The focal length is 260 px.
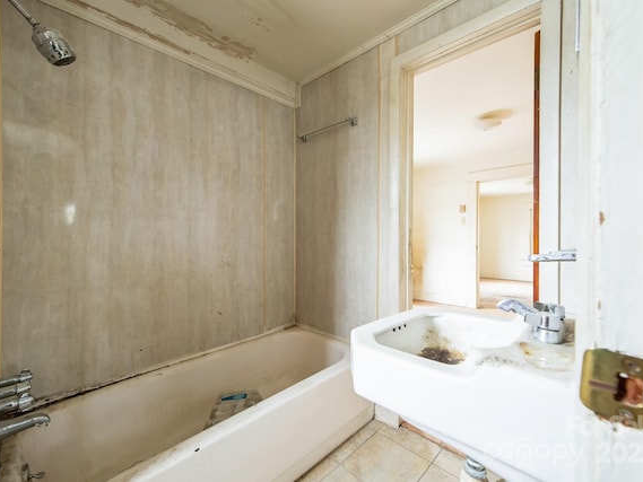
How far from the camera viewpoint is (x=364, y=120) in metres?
1.68

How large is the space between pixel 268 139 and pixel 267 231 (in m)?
0.68

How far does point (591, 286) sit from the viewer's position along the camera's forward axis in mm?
272

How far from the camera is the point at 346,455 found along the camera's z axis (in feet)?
4.44

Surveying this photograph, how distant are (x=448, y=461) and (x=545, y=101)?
169 cm

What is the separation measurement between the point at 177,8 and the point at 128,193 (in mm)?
989

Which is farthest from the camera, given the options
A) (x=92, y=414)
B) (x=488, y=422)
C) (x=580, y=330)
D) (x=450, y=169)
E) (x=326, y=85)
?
(x=450, y=169)

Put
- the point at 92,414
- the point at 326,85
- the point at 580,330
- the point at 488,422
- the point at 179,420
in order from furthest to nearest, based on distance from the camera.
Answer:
1. the point at 326,85
2. the point at 179,420
3. the point at 92,414
4. the point at 488,422
5. the point at 580,330

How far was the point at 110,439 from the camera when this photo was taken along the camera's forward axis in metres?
1.16

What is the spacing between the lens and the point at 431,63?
4.76ft

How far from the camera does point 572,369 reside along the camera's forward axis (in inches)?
18.2

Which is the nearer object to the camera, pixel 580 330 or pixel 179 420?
pixel 580 330

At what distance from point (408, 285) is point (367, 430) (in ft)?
2.86

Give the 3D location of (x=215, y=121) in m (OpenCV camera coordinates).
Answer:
(-0.66, -0.74, 1.64)

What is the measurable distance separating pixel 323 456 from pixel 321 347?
610mm

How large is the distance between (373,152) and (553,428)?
4.89ft

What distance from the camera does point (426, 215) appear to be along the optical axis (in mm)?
4582

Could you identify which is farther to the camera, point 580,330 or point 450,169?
point 450,169

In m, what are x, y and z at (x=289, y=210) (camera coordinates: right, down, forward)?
(-0.25, -0.24, 2.08)

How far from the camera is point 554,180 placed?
1.04 metres

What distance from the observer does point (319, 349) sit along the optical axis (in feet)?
6.03

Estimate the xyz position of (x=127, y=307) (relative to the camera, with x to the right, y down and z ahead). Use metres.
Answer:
(-0.99, 0.34, 1.34)

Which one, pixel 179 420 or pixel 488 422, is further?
pixel 179 420
